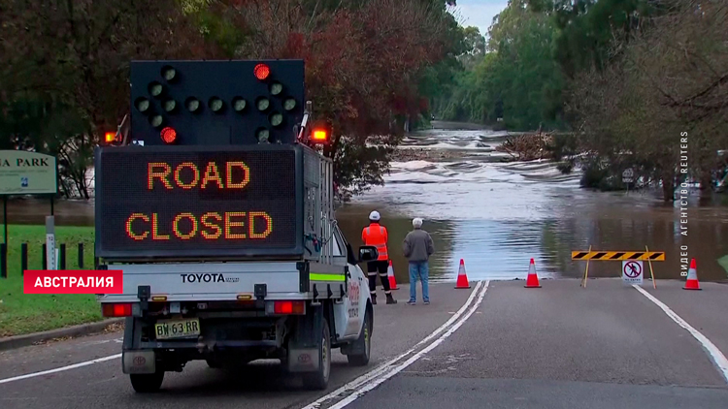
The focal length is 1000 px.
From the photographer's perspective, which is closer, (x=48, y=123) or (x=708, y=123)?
(x=708, y=123)

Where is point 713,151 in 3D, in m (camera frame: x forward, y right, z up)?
(35.75, 12.52, 1.89)

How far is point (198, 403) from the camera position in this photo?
9453 mm

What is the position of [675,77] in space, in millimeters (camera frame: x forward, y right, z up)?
(24656, 7676, 3150)

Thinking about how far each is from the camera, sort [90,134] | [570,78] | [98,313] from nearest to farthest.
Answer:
[98,313], [90,134], [570,78]

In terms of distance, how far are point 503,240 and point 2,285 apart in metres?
22.3

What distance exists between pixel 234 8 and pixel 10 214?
22.4 metres

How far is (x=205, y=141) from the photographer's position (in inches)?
434

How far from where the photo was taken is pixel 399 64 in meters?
35.8

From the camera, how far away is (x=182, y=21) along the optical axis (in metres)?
21.1

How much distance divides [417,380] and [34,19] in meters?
12.1

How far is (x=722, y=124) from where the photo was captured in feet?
88.0

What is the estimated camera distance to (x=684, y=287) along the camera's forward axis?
23.8 m

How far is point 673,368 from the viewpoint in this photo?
1181 cm

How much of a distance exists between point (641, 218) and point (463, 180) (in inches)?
945

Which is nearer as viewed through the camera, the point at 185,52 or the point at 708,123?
the point at 185,52

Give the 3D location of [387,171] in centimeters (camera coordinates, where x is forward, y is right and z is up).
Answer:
(4612, 110, 155)

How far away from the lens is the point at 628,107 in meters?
42.4

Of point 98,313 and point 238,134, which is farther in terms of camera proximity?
point 98,313

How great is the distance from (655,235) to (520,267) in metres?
12.1

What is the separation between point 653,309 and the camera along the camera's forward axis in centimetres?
1906

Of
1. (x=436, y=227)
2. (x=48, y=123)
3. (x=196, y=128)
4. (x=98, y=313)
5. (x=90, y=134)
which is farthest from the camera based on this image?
(x=436, y=227)

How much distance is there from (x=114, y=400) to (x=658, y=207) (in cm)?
4820
